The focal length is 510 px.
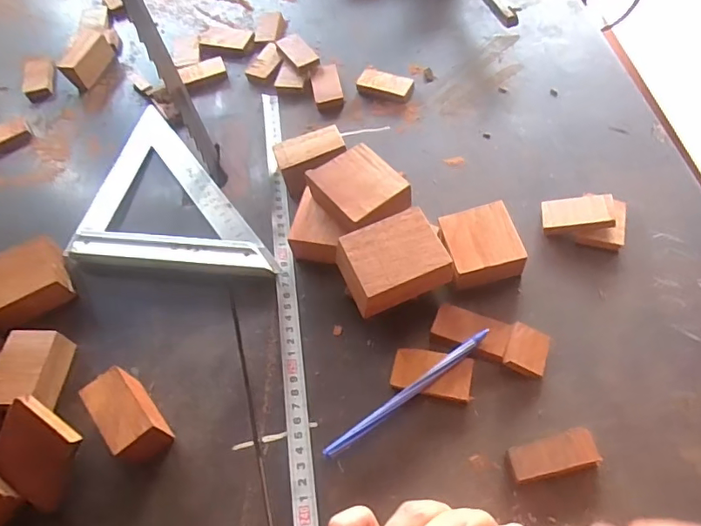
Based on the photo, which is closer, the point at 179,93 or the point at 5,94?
the point at 179,93

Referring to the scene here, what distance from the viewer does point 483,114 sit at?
495 millimetres

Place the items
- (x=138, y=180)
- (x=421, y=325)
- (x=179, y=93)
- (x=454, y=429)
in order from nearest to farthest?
(x=454, y=429) → (x=421, y=325) → (x=179, y=93) → (x=138, y=180)

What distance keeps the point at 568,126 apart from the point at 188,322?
381 mm

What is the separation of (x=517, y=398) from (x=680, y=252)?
181mm

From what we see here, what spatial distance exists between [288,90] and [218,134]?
0.09m

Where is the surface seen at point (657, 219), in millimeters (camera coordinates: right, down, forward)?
(251, -35, 405)

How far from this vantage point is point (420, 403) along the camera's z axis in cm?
35.3

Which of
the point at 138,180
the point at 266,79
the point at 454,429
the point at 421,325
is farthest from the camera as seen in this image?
the point at 266,79

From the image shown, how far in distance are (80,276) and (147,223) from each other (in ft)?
0.22

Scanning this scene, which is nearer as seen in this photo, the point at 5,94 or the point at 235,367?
the point at 235,367

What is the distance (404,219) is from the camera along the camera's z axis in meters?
0.37

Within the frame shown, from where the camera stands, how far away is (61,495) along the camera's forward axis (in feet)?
1.14

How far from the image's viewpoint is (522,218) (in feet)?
1.37

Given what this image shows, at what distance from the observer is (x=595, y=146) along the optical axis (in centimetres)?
45.5

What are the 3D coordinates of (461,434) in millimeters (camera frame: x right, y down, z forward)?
(75, 115, 340)

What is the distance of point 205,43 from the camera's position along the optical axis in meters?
0.59

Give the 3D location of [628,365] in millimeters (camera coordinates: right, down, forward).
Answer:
(195, 72, 349)

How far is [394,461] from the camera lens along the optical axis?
336 mm

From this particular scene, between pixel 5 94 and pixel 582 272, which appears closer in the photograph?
pixel 582 272

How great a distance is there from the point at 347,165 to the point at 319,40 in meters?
0.25

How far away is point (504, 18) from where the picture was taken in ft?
1.68

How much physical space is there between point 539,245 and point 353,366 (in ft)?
0.58
